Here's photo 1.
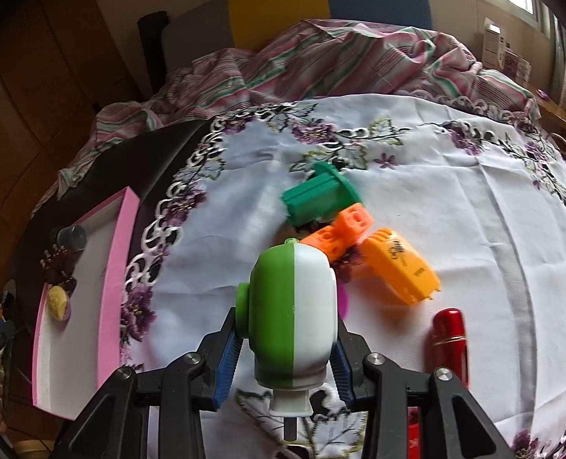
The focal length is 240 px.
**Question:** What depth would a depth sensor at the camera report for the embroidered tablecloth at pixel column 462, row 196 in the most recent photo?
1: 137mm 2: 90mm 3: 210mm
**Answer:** 3

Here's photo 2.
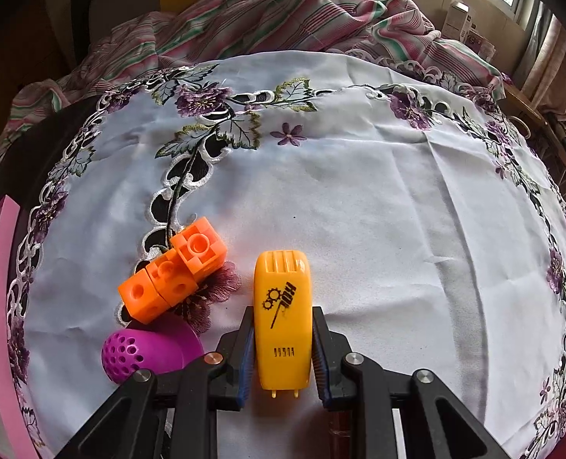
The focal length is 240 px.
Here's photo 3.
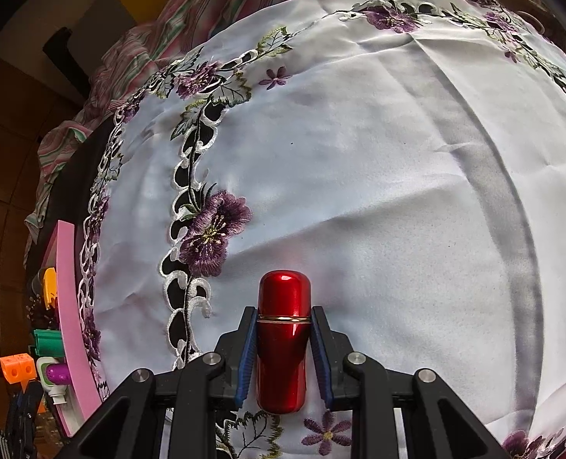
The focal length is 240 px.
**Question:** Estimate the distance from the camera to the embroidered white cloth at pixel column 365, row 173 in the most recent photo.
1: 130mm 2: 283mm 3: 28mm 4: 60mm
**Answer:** 1

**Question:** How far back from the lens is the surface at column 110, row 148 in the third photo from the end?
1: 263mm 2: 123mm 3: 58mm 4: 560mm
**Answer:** 4

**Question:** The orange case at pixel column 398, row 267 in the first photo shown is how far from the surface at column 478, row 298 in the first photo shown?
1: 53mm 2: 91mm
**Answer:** 2

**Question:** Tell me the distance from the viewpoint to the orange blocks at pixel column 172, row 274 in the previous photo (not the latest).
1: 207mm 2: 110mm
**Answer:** 2

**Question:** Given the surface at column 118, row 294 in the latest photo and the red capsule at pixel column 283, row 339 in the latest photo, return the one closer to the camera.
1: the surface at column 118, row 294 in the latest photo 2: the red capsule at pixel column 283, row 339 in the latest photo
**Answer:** 2

